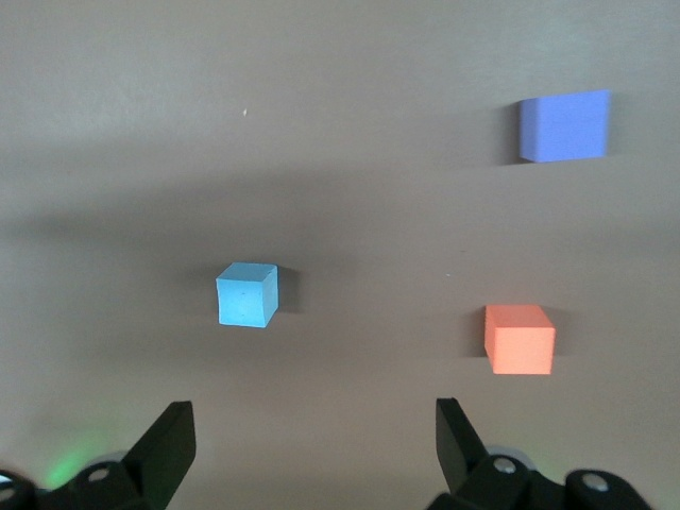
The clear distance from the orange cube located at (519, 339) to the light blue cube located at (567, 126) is 0.177 m.
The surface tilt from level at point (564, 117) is 2 deg.
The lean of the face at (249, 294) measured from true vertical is 82 deg.
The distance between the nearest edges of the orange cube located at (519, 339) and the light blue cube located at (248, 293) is 0.255 m.
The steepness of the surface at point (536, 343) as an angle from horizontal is 6 deg.
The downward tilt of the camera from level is 69 deg.
